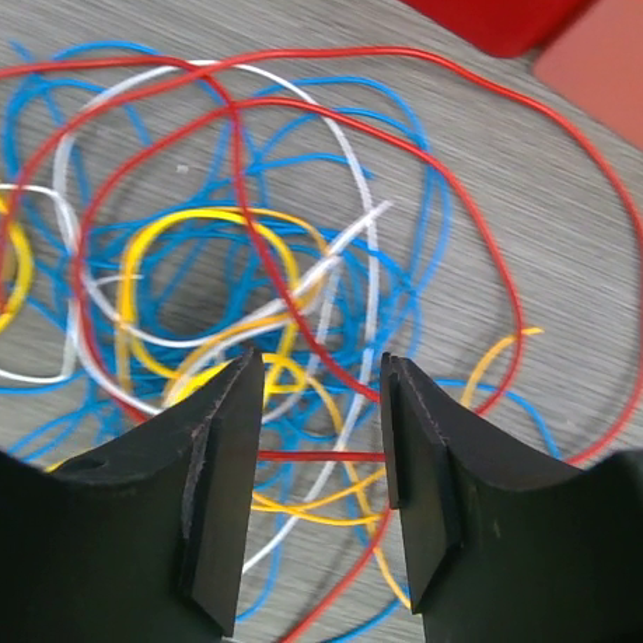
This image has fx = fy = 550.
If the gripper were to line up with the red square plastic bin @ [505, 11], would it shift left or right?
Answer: right
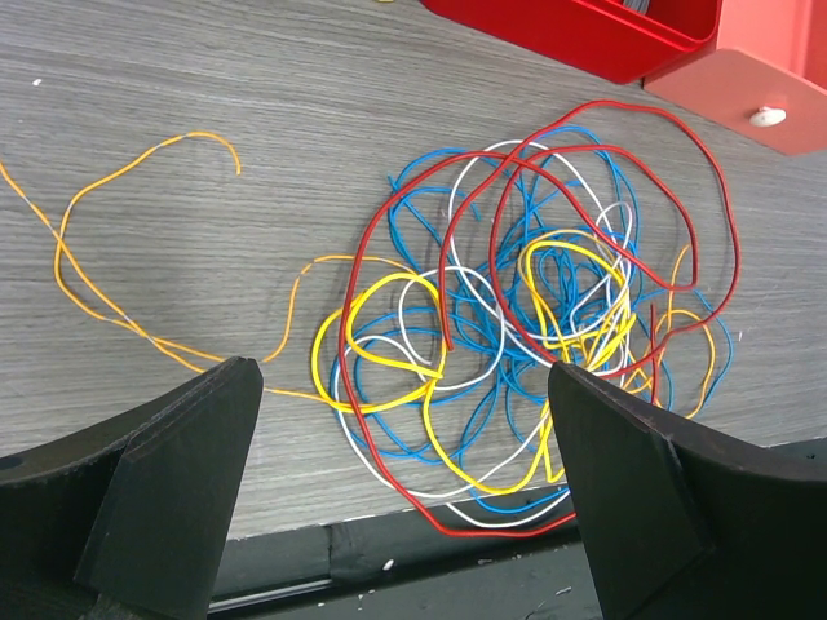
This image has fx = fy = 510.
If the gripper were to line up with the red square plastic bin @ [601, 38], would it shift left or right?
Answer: right
